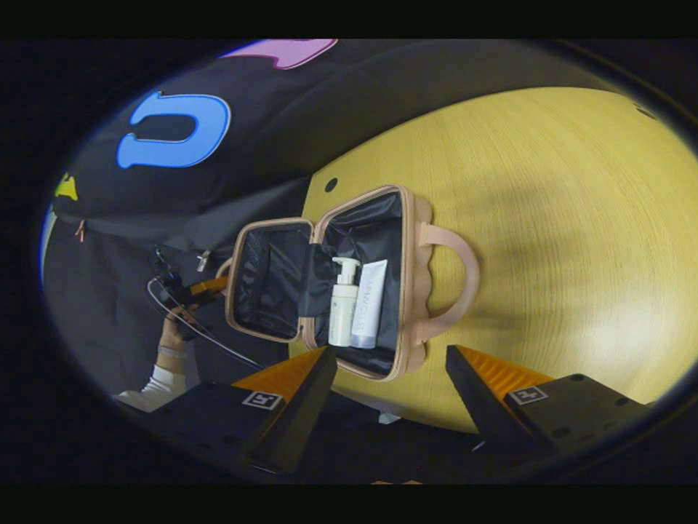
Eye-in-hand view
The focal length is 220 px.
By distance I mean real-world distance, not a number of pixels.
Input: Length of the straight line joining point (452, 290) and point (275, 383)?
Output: 25.3 cm
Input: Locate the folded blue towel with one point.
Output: I don't see any folded blue towel in this image.
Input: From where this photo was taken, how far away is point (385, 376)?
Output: 26.3 cm
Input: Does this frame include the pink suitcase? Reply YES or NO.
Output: YES
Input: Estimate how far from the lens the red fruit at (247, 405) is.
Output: This image doesn't seem to have a red fruit in it.
